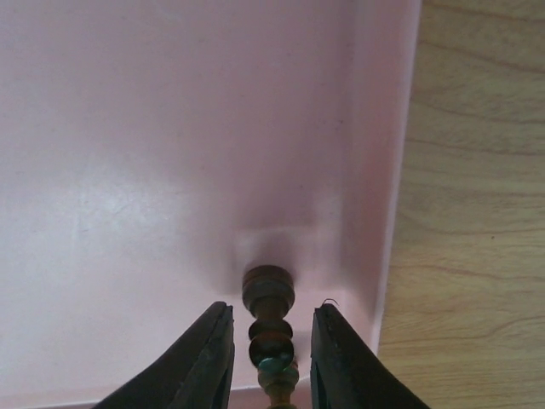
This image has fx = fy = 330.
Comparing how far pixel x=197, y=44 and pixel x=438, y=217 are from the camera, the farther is pixel x=438, y=217.
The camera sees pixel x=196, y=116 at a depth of 3.0in.
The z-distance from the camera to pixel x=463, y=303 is 4.6in.
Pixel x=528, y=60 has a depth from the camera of 2.9in.
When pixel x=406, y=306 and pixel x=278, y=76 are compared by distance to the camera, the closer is pixel x=278, y=76.
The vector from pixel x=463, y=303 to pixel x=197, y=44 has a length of 4.6in.
